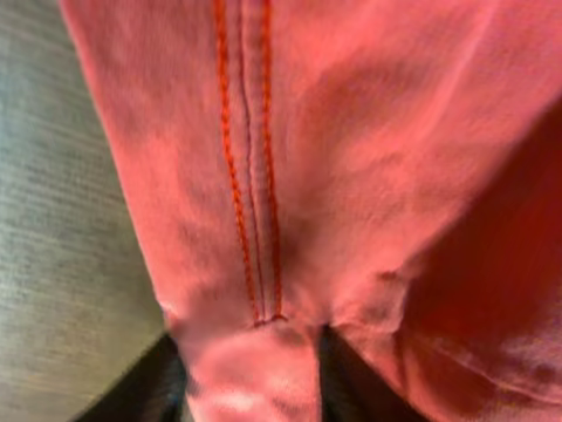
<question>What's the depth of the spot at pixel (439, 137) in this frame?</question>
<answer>0.075 m</answer>
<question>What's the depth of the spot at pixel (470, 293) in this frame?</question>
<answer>0.087 m</answer>
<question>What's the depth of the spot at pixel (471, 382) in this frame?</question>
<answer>0.089 m</answer>
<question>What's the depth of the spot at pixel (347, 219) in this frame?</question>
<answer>0.081 m</answer>
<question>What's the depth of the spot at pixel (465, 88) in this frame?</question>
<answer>0.070 m</answer>
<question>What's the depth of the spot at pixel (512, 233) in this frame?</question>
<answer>0.080 m</answer>
